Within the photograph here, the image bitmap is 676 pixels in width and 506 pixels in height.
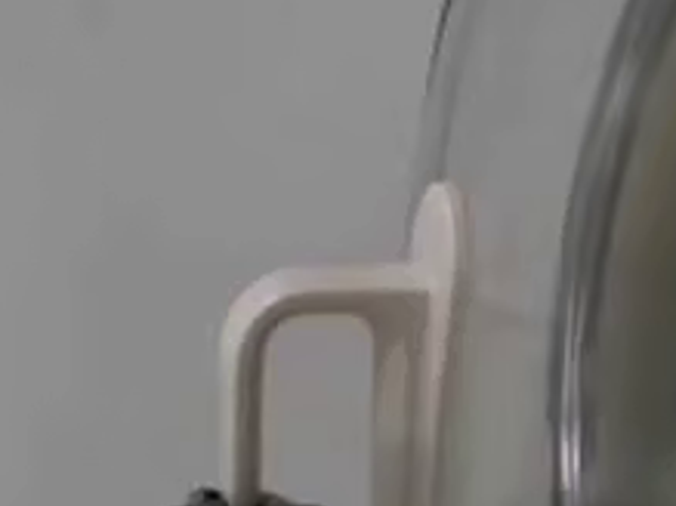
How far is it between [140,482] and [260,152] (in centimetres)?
19.9

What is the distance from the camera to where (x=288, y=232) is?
557 millimetres

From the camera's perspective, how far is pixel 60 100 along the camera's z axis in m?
0.530

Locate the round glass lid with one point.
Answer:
(581,165)

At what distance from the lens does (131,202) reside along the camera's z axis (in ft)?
1.783

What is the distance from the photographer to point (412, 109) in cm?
55.4

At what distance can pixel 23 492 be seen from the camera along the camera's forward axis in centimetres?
56.1

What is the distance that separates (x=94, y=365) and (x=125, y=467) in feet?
0.204

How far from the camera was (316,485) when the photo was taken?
581 millimetres

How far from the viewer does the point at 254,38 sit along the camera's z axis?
1.765ft

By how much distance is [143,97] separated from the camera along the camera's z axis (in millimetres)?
535

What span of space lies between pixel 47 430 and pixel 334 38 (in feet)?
0.879

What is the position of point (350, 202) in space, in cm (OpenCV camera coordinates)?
(0.5, -2.7, 55.8)

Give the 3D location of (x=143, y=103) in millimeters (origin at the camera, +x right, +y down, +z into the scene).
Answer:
(-105, -80, 536)

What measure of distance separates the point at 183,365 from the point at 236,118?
0.457 feet
